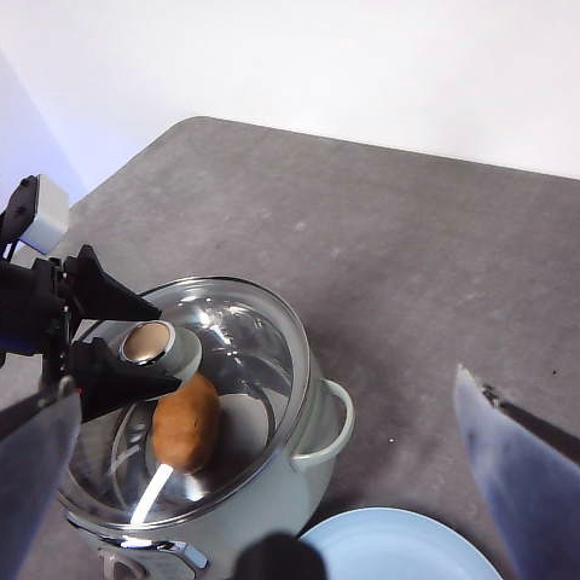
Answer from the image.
For the jaws to reach the plate at column 371, row 543, they need to travel 83 millimetres to the right, 287 millimetres down and 229 millimetres forward.
Along the gripper's pointing direction, the orange-brown potato at column 185, row 419 lies ahead of the fingertips by 280 millimetres.
The depth at the lid at column 255, row 361 is 543 millimetres.
Getting the TCP in line with the orange-brown potato at column 185, row 419 takes 73 millimetres to the left and 202 millimetres down.
In the photo, the lid at column 255, row 361 is found to the left of the gripper.
